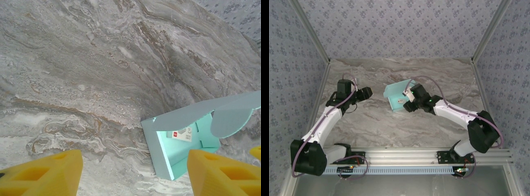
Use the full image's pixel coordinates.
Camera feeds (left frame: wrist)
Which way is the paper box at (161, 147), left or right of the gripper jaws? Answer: right
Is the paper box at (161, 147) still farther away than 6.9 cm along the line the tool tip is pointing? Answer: yes
